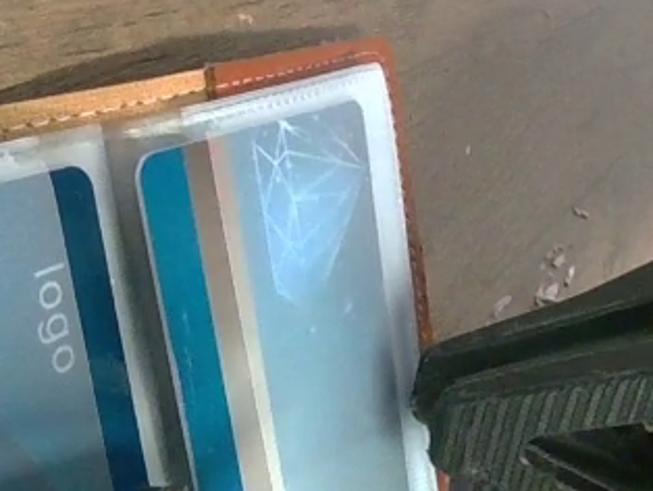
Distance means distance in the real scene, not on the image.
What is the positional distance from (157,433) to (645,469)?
0.344 feet

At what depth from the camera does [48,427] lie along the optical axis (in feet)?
0.269

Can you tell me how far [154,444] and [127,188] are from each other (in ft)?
0.097

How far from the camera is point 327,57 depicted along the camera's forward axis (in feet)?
0.426

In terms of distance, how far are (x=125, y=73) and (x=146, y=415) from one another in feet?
0.147

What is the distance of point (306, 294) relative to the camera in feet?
0.391

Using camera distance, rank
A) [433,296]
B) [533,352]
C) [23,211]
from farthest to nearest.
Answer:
[433,296], [533,352], [23,211]

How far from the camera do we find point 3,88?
0.092 meters

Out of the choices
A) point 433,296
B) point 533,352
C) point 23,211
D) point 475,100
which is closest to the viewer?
point 23,211

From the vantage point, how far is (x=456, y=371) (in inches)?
5.85

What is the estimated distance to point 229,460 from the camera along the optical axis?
0.105m

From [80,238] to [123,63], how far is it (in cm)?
3.2

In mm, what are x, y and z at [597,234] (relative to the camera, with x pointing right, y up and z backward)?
(97, 4, -293)

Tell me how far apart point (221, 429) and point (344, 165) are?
4.7cm

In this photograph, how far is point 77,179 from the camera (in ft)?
0.280

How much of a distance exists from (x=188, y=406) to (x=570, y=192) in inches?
7.81

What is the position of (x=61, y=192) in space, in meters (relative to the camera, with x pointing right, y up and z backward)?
(-0.027, 0.005, -0.084)

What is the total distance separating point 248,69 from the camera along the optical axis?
11.2 centimetres

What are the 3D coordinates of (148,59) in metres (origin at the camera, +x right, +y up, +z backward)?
(-0.024, 0.025, -0.111)

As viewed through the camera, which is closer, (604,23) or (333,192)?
(333,192)

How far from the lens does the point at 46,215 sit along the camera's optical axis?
8.2 centimetres

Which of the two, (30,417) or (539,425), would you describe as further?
(539,425)

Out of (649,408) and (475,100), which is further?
(475,100)
